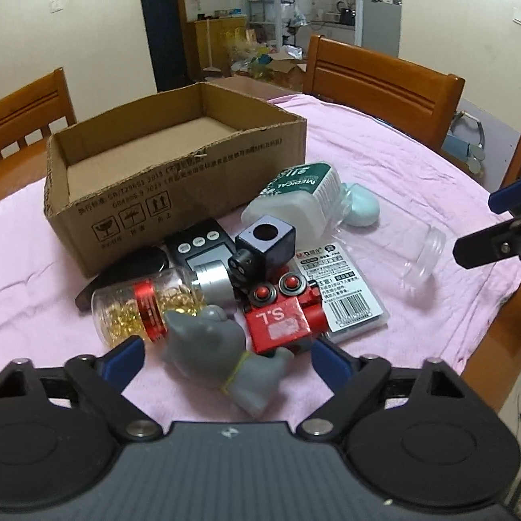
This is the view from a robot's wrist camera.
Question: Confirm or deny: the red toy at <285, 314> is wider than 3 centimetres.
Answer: yes

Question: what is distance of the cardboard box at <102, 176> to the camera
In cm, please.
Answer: 34.2

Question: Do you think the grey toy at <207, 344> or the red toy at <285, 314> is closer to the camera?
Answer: grey toy

